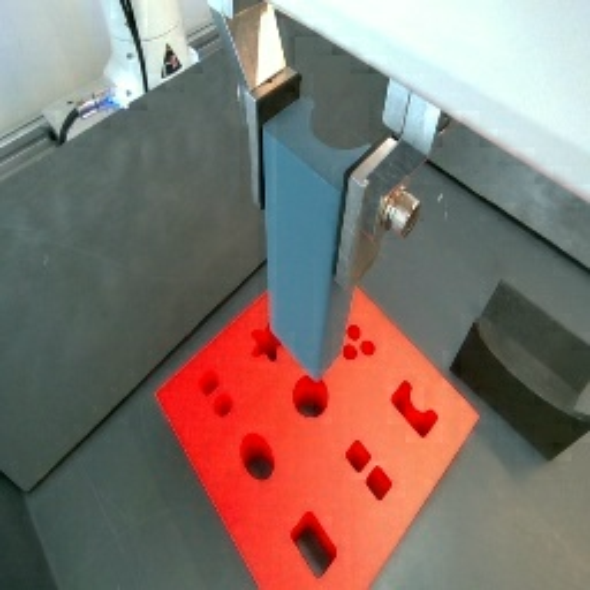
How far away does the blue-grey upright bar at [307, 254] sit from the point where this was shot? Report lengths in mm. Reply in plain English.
Roughly 144 mm from the viewpoint.

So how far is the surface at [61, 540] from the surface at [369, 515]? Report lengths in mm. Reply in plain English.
Around 297 mm.

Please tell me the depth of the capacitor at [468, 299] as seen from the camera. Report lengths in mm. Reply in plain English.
I can't find the capacitor in this picture.

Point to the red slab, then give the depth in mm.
[199, 415], 352 mm

